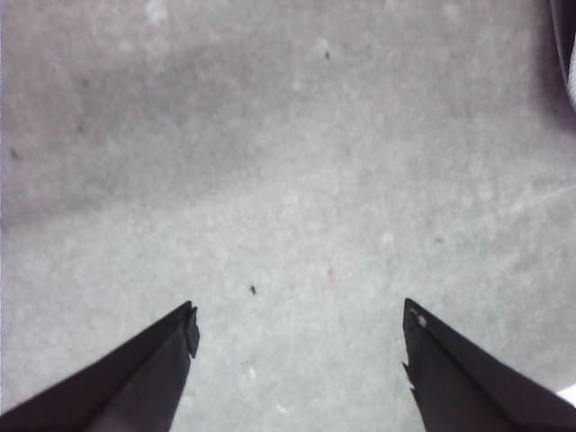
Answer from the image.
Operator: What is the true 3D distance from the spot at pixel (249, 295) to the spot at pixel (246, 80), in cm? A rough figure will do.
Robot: Somewhere around 11 centimeters.
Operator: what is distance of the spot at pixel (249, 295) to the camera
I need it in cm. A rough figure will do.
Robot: Close to 22 centimeters.
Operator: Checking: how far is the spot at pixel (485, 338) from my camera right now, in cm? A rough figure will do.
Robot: Maybe 27 centimeters.
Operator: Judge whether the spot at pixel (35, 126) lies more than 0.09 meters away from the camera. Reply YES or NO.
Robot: YES
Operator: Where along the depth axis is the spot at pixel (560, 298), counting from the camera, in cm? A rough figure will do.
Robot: The spot at pixel (560, 298) sits about 28 centimeters away.
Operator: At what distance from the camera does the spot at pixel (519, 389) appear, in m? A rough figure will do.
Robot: Somewhere near 0.08 meters.
